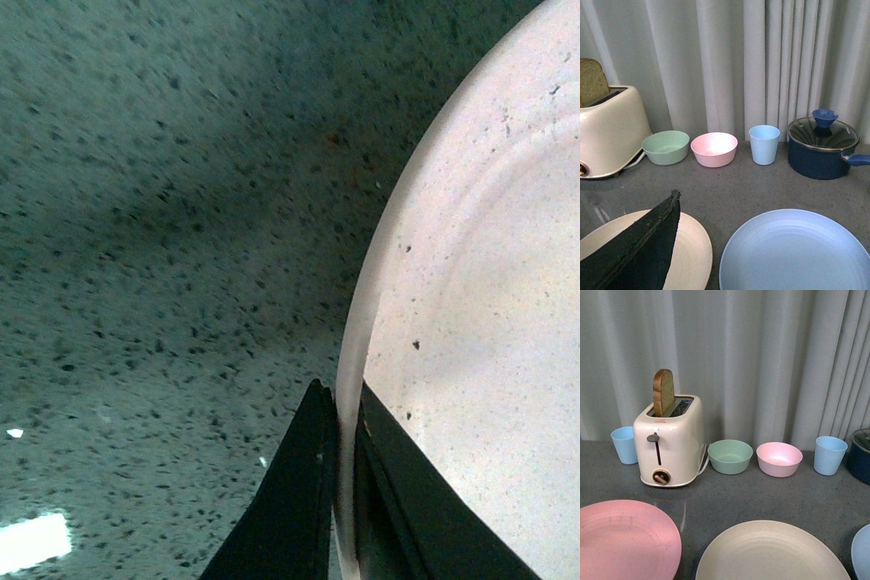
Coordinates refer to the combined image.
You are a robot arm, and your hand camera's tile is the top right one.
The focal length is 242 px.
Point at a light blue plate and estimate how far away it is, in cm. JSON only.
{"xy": [800, 254], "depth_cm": 38.5}
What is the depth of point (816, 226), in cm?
42.1
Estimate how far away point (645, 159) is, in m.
0.62
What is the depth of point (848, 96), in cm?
62.3
